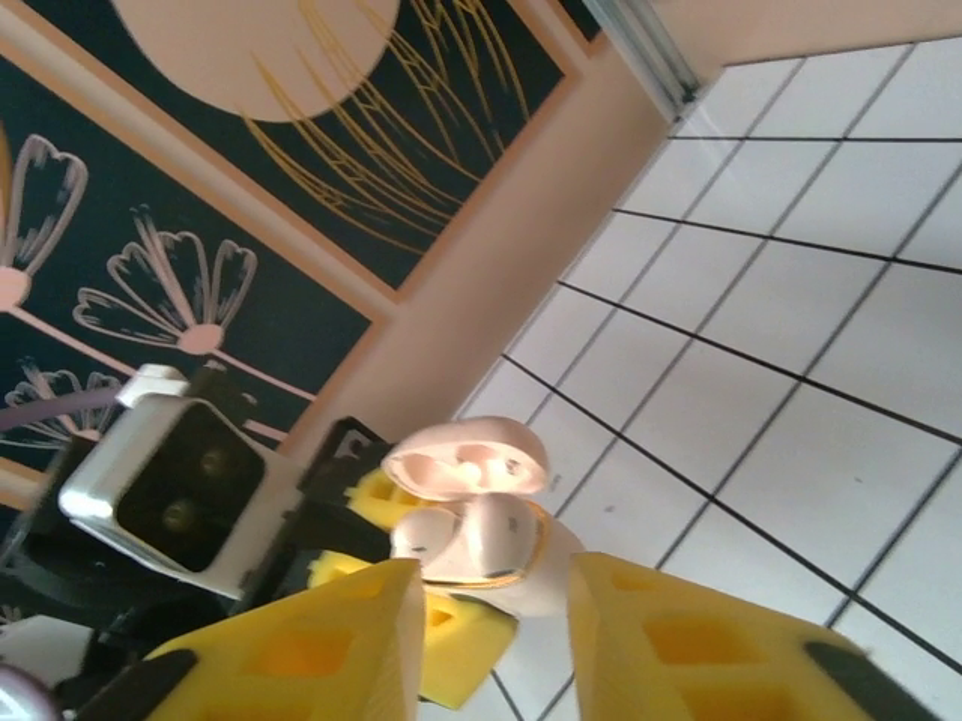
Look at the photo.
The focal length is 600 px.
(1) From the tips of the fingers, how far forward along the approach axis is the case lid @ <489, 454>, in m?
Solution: 0.057
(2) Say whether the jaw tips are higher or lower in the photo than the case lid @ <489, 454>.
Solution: lower
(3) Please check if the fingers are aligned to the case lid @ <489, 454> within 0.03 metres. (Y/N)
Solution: Y
